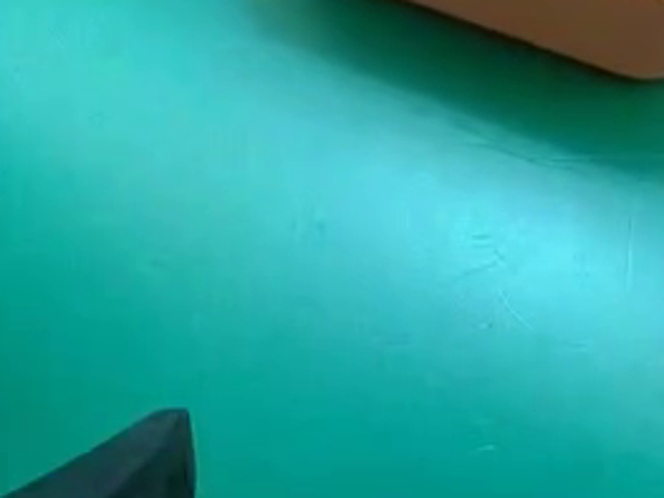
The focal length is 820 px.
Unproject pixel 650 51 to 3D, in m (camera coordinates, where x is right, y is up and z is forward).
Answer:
(0.098, 0.060, 0.250)

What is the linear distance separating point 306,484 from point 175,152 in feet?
0.447

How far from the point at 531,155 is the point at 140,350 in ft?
0.523

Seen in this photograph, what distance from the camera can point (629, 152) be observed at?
281 millimetres

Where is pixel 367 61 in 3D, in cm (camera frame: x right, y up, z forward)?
(1.4, 7.0, 31.4)

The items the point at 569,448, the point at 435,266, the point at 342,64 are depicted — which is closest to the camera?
the point at 569,448

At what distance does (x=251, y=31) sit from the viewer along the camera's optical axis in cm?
32.9

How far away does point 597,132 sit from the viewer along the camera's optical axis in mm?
286

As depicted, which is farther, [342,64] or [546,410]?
[342,64]

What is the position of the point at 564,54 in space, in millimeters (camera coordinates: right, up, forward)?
(81, 68, 286)

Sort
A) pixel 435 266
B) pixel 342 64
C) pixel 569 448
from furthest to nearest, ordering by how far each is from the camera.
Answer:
pixel 342 64, pixel 435 266, pixel 569 448

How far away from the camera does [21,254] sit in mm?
327

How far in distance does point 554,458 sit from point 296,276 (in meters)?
0.110

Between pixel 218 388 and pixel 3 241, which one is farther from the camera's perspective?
pixel 3 241

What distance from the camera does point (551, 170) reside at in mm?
286

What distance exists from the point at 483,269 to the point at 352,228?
5.0 centimetres

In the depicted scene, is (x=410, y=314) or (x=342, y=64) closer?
(x=410, y=314)

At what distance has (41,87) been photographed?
0.345 metres

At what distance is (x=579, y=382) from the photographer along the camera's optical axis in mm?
265

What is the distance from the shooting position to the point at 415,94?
306mm

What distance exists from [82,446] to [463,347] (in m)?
0.144

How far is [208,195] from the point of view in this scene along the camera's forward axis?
315 millimetres

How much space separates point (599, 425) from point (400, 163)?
0.116m
